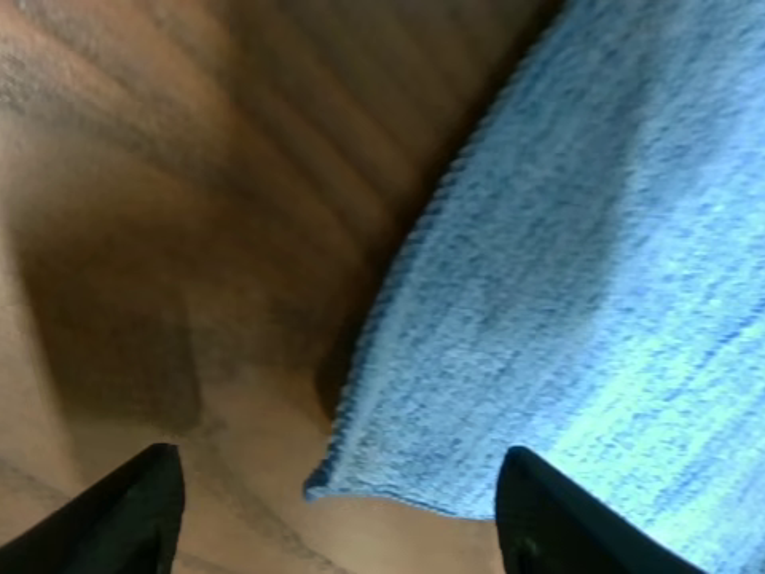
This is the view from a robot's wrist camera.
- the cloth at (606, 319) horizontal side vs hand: right
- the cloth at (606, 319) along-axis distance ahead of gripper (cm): 4.7
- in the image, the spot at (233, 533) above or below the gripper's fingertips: below
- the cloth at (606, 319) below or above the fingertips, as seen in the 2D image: above
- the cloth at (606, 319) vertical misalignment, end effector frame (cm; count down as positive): -0.5
